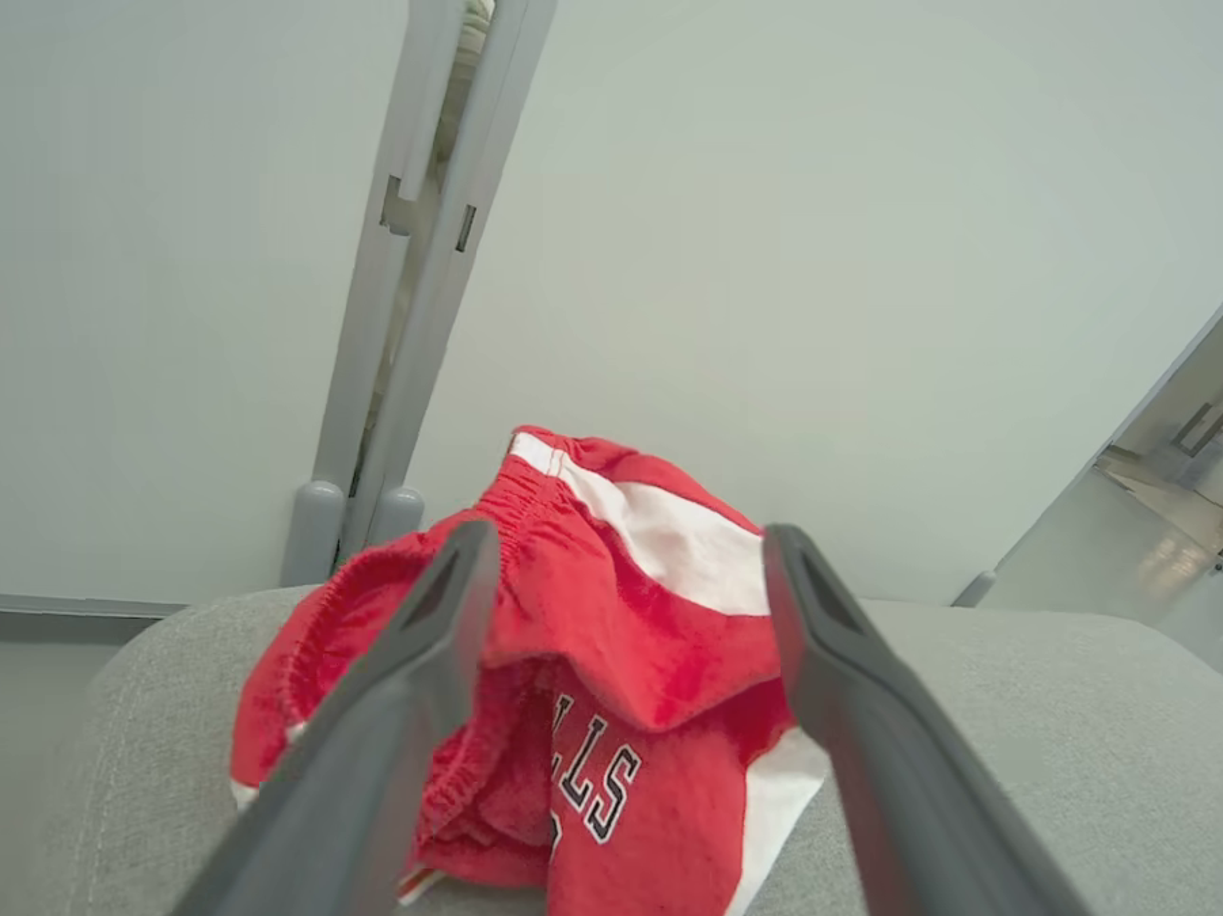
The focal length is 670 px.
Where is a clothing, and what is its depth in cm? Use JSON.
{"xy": [627, 775], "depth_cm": 18.6}
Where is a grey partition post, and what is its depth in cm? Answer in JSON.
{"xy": [386, 510], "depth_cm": 58.3}
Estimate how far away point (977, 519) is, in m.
0.89
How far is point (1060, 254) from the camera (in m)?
0.65
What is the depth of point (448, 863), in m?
0.20
